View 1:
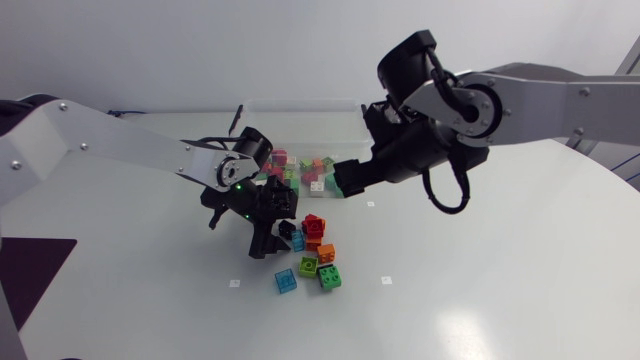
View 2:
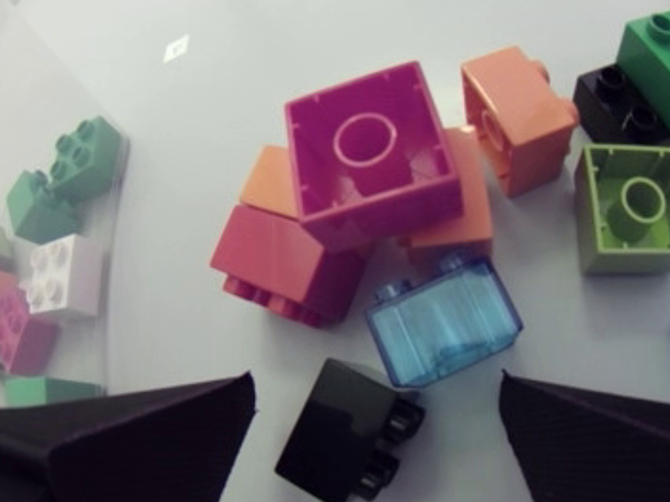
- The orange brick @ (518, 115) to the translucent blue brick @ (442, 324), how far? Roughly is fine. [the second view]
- 6 centimeters
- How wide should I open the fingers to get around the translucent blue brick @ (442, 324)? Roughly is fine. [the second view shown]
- 2 centimeters
